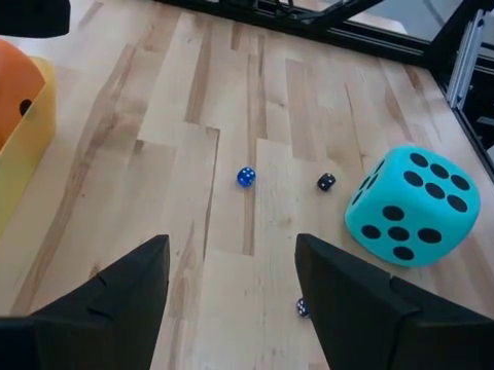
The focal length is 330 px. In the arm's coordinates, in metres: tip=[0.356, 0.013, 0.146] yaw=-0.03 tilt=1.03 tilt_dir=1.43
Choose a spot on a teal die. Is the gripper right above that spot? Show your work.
Teal die: at (412, 212)
Where the gripper would land: (178, 355)
Offset right in the picture ≈ 0.179 m
Offset up in the picture ≈ 0.100 m
Picture right, in the arm's axes = (cos(yaw), sin(yaw)) = (cos(-0.03), sin(-0.03)) = (1.000, -0.030)
Picture up, in the arm's axes = (-sin(yaw), cos(yaw)) = (0.030, 1.000)
Move = offset right · picture right + offset up · picture up = 0.179 · (1.000, -0.030) + 0.100 · (0.030, 1.000) = (0.182, 0.095) m
Goal = tip + move = (0.356, 0.013) + (0.182, 0.095) = (0.538, 0.108) m
Distance to move = √(0.182² + 0.095²) = 0.205 m
Lined up (within 0.02 m)? 0.205 ≥ 0.02, so no
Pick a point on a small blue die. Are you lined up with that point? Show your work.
Small blue die: at (247, 174)
Where the gripper would land: (178, 355)
Offset right in the picture ≈ 0.060 m
Offset up in the picture ≈ 0.168 m
Picture right, in the arm's axes = (cos(yaw), sin(yaw)) = (cos(-0.03), sin(-0.03)) = (1.000, -0.030)
Picture up, in the arm's axes = (-sin(yaw), cos(yaw)) = (0.030, 1.000)
Move = offset right · picture right + offset up · picture up = 0.060 · (1.000, -0.030) + 0.168 · (0.030, 1.000) = (0.065, 0.166) m
Goal = tip + move = (0.356, 0.013) + (0.065, 0.166) = (0.421, 0.179) m
Distance to move = √(0.065² + 0.166²) = 0.178 m
Lined up (within 0.02 m)? 0.178 ≥ 0.02, so no
